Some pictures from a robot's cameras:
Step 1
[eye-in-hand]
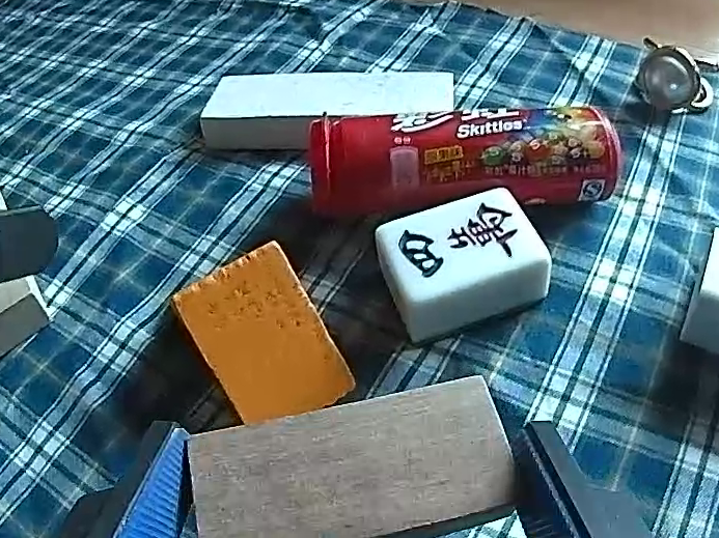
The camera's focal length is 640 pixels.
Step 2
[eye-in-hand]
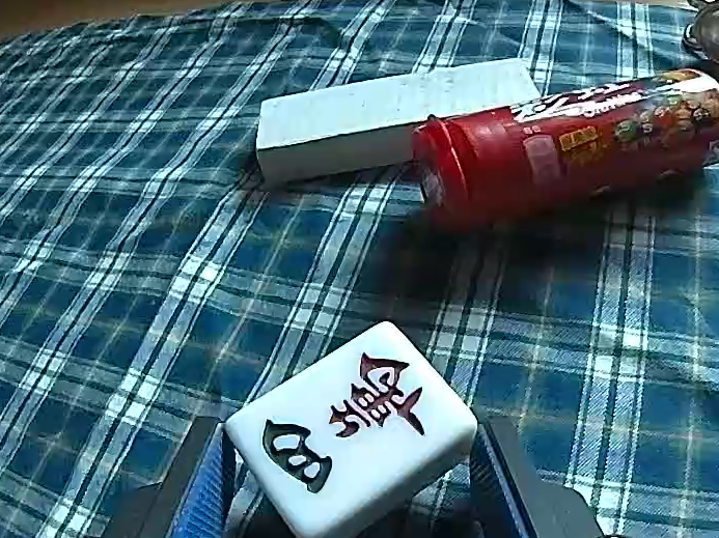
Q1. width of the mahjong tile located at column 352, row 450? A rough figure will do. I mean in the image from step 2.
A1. 38 millimetres.

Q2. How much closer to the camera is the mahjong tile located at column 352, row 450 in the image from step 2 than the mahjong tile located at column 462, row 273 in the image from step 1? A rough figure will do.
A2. 46 millimetres.

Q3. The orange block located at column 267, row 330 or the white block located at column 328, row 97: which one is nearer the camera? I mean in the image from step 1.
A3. The orange block.

